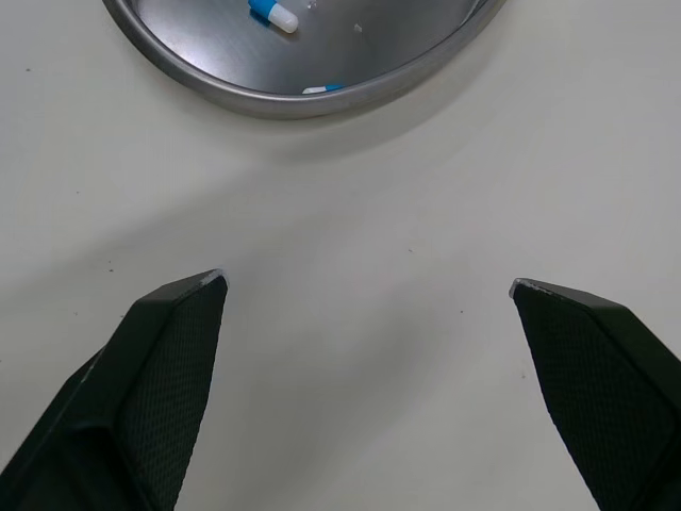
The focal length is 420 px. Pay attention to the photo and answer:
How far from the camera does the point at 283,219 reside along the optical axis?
0.496 ft

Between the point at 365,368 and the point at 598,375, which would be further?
the point at 365,368

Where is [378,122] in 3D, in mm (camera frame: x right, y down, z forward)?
(15, -55, 164)

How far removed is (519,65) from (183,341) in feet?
0.588

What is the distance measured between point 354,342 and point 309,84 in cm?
10.0

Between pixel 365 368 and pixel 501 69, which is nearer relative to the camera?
pixel 365 368

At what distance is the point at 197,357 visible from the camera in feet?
0.263

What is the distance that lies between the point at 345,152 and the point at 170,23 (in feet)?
0.266

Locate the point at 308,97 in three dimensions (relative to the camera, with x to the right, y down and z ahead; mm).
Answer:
(-11, -55, 138)

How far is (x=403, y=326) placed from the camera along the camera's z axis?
0.151m

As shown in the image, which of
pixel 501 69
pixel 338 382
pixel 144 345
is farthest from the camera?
pixel 501 69

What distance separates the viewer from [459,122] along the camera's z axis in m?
0.170

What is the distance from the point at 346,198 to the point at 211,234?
51 mm

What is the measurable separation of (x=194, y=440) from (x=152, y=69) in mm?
134

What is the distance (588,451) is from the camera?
0.238 ft

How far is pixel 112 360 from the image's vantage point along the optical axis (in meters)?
0.061

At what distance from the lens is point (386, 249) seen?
0.512ft

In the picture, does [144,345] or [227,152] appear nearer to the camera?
[144,345]

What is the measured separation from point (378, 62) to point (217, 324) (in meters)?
0.126

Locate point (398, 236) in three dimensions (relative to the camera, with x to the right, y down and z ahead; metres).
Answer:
(0.022, -0.009, 0.158)

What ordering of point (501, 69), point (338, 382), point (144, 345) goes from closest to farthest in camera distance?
point (144, 345) < point (338, 382) < point (501, 69)

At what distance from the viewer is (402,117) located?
166 mm

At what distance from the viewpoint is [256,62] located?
6.19 inches
